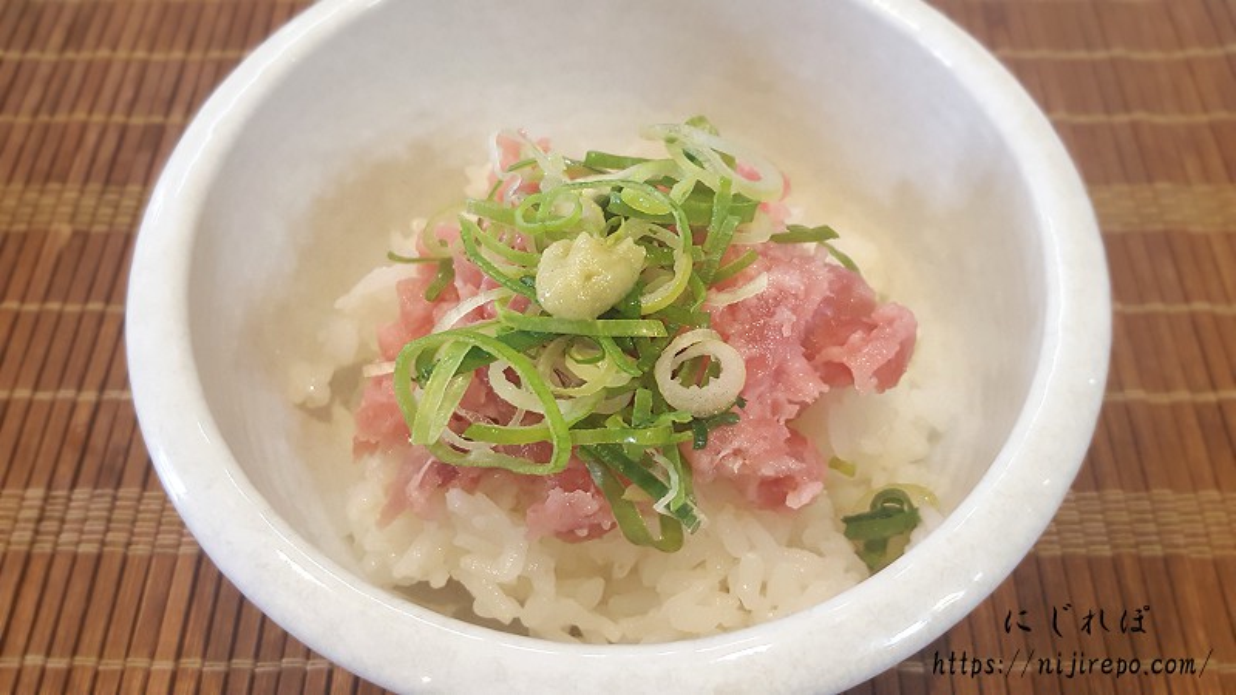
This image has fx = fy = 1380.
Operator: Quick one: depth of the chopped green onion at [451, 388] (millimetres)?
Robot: around 186 mm
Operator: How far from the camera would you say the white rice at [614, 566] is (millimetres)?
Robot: around 198 mm
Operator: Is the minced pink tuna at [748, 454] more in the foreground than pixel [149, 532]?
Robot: yes
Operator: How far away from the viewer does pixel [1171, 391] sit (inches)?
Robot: around 9.5 in
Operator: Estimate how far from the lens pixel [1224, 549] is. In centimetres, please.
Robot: around 22.4 cm
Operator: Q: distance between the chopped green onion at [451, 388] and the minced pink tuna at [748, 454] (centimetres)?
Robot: around 4.1 cm
